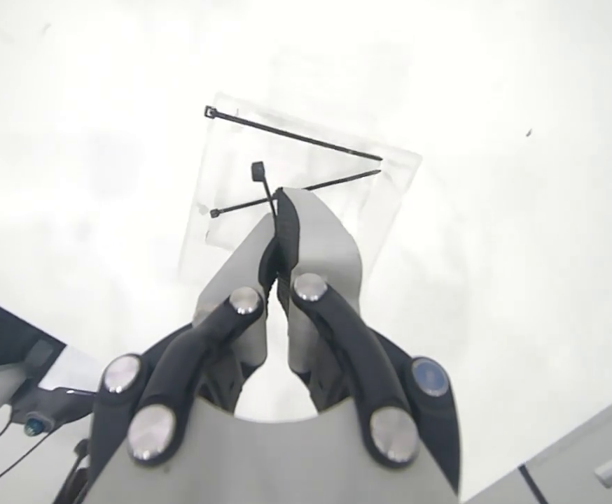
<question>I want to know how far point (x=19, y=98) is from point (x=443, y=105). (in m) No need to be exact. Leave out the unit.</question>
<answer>0.23</answer>
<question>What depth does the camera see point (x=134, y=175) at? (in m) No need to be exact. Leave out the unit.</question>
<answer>0.17</answer>
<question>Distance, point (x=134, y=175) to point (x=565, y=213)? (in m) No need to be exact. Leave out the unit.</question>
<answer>0.24</answer>
